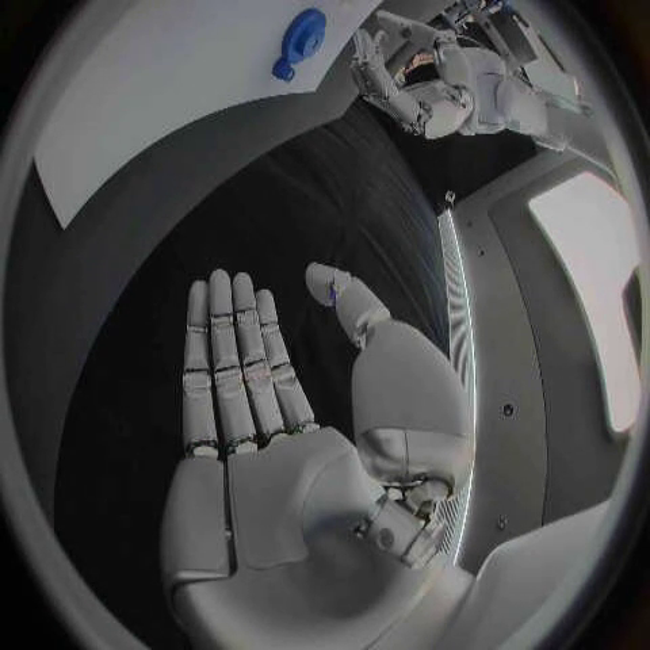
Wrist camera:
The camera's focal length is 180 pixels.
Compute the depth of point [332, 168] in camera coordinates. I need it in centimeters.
94.8 cm
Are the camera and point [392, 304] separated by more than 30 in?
Yes
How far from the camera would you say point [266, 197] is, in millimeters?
631 mm
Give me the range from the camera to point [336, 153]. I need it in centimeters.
101.6 cm
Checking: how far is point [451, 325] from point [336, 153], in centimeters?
168.3 cm
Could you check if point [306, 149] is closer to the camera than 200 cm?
Yes
